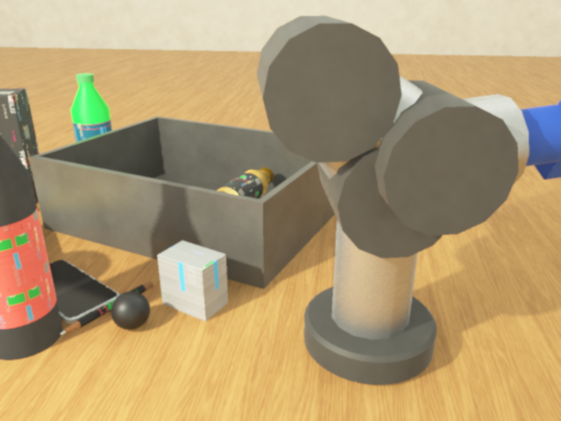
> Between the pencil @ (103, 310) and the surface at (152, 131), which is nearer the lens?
the pencil @ (103, 310)
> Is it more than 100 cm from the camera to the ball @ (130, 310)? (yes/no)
no
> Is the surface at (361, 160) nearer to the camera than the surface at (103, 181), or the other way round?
the surface at (361, 160)
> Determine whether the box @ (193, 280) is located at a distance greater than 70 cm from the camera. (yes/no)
no
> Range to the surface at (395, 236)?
42.9 cm
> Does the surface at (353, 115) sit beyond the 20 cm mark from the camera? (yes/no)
yes
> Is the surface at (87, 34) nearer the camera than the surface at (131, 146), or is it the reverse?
the surface at (131, 146)
